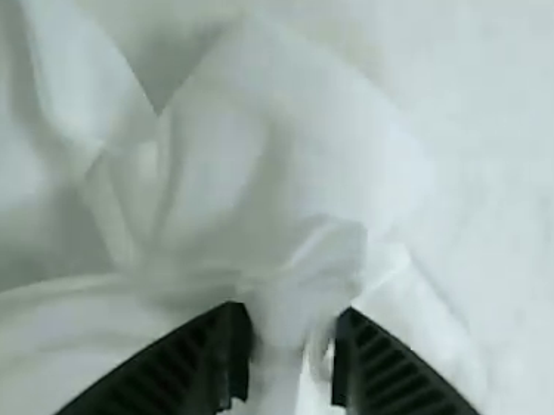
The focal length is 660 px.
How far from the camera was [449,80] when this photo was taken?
0.151 m

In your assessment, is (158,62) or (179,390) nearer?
(179,390)

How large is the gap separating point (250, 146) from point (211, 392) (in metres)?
0.055

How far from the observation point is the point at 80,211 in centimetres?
15.5

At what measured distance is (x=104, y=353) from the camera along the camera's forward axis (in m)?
0.155

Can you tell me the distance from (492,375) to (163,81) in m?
0.110

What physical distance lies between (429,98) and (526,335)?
66mm

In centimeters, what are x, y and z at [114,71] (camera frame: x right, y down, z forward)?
(-3.6, -3.0, 15.0)

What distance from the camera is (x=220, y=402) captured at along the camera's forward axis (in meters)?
0.123

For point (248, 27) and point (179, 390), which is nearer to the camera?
point (179, 390)

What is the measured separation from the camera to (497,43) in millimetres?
149

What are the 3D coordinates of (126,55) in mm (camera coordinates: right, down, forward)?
(-33, -34, 150)

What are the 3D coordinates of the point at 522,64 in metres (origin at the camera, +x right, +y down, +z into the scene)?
(0.055, -0.032, 0.150)

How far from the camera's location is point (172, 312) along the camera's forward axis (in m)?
0.154

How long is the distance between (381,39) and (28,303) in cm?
10.1

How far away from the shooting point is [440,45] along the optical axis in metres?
0.149

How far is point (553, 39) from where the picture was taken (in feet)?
0.488

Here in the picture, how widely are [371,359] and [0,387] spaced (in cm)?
9.1

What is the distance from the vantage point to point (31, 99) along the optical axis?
15.3 cm

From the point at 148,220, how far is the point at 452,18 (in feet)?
0.267
